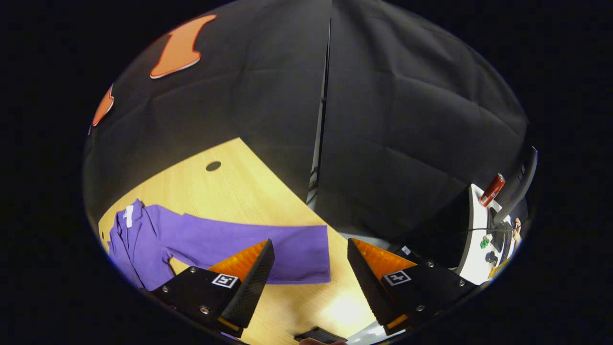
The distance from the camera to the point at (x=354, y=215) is 87.5 centimetres.
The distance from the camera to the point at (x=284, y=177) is 81.7 centimetres.
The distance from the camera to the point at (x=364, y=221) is 84.6 centimetres.
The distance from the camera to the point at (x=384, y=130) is 52.7 centimetres.
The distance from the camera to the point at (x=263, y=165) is 42.5 centimetres.
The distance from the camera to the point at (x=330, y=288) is 16.8 centimetres.
